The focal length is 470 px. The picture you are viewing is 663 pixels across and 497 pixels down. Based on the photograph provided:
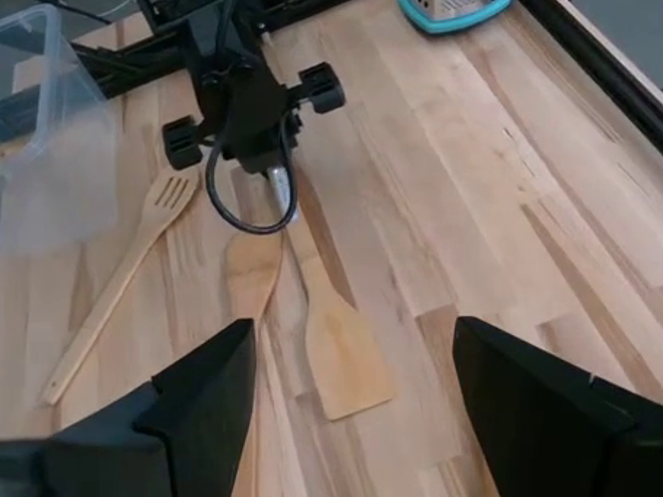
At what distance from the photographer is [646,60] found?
64.34 inches

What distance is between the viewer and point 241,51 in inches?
13.17

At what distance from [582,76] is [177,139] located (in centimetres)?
43.5

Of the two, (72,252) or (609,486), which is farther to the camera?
(72,252)

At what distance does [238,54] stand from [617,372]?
1.223 ft

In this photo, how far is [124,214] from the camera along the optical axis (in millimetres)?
564

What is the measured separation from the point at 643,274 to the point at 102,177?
0.569 metres

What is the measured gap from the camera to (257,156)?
0.414m

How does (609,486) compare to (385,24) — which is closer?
(609,486)

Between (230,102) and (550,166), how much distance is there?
1.042 ft

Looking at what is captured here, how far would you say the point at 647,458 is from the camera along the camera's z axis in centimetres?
5.3

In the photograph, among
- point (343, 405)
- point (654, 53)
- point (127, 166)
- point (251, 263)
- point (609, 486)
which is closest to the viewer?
point (609, 486)

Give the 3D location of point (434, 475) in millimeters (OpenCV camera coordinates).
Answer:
(79, 175, 361)

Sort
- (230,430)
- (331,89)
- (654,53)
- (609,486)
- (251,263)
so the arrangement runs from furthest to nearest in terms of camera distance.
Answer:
(654,53), (251,263), (331,89), (230,430), (609,486)

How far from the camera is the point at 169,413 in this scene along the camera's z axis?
0.204 feet

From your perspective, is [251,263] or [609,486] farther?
[251,263]

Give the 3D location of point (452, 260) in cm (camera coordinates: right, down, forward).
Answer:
(11.3, 1.1, 44.5)

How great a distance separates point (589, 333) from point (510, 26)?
1.273ft

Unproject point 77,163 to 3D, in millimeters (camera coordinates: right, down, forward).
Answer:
(-274, -91, 500)

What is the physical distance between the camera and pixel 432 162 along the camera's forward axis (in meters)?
0.505

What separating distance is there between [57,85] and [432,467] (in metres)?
0.521

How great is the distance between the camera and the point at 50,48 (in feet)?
1.660

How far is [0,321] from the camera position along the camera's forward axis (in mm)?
524
